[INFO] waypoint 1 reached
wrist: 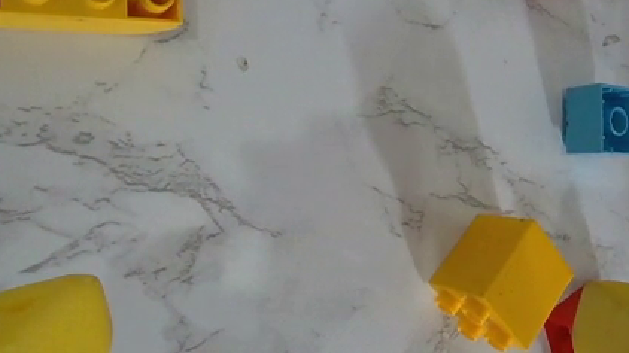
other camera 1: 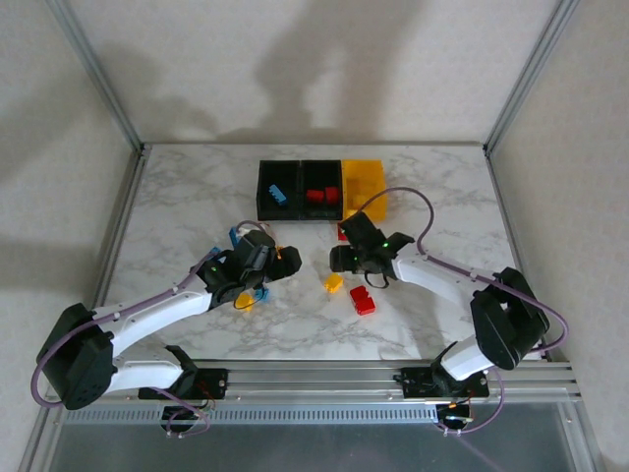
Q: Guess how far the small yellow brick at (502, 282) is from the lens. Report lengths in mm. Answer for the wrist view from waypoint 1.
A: 212 millimetres.
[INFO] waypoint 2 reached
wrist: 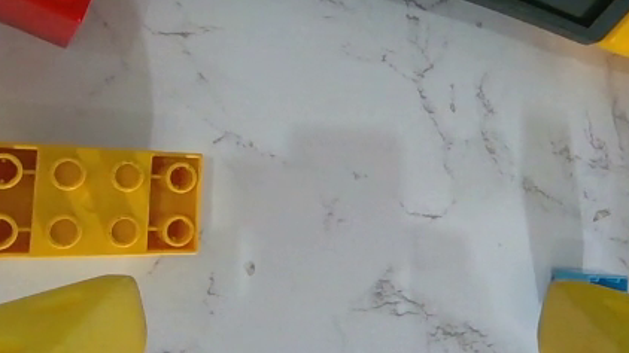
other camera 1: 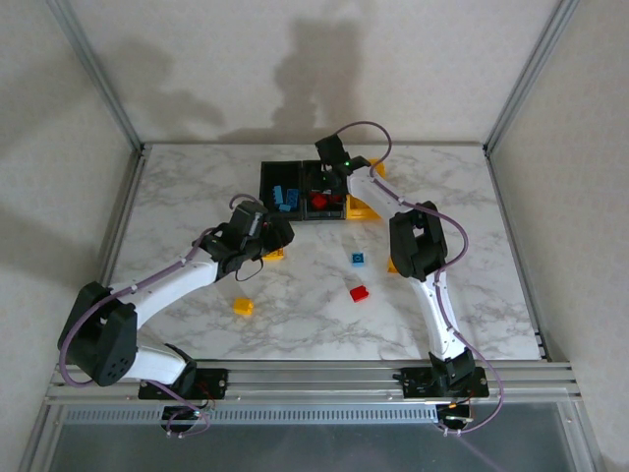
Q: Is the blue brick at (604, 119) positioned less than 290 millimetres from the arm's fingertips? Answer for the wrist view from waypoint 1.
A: Yes
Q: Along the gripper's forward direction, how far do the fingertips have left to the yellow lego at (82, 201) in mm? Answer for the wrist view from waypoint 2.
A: 64 millimetres or so.
